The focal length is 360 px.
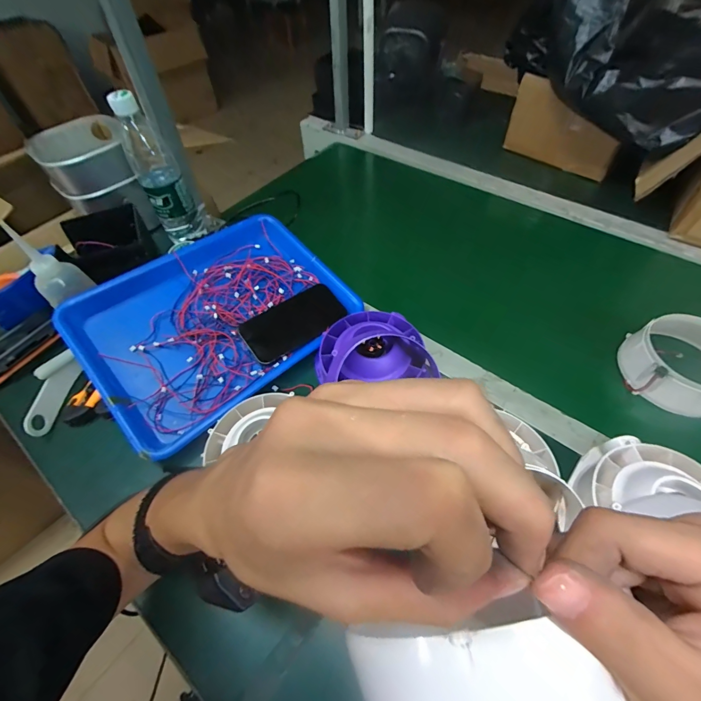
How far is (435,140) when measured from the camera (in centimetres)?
95.1

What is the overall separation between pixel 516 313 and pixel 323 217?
69.1cm

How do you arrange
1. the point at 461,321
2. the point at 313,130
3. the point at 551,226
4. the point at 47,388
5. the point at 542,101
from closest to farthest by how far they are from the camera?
the point at 47,388, the point at 542,101, the point at 313,130, the point at 551,226, the point at 461,321

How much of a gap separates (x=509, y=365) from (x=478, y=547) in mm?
1244

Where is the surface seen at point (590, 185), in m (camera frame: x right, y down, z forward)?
(0.494, -0.340, 0.741)

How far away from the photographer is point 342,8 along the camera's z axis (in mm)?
696

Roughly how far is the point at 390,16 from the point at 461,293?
0.743 metres

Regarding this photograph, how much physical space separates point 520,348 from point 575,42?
0.823 m

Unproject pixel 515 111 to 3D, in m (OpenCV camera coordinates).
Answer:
(0.340, -0.491, 0.739)

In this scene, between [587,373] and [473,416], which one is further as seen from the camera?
[587,373]

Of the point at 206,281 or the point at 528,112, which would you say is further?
the point at 528,112

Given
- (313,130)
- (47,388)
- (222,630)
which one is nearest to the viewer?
(222,630)

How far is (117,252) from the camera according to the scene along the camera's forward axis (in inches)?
21.97

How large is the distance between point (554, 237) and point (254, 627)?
1.162 metres

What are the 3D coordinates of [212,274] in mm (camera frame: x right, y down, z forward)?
(-204, -112, 533)

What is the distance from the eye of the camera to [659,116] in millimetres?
591

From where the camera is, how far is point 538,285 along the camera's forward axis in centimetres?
112.3

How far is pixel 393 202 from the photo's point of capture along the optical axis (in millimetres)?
1051

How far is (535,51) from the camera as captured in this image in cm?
67.3

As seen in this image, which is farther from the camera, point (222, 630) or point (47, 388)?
point (47, 388)

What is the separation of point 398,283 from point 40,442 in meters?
0.996

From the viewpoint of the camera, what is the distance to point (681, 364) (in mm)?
470

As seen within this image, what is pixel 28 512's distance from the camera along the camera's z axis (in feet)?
3.053
